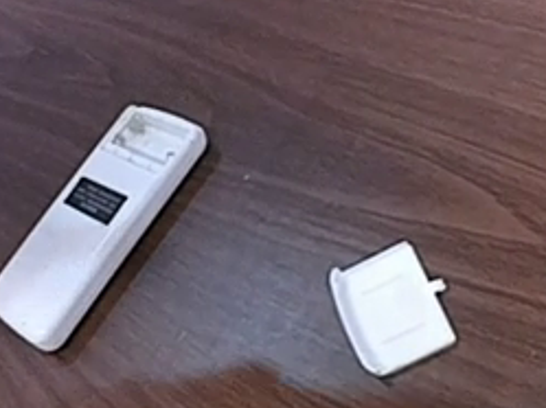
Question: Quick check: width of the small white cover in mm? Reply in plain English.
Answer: Roughly 41 mm.

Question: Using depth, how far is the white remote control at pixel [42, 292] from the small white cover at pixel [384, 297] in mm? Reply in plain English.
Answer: I get 160 mm.

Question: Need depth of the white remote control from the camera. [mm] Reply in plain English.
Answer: It's roughly 327 mm from the lens.

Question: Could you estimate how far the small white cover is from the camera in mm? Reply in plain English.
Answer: The small white cover sits about 283 mm away.

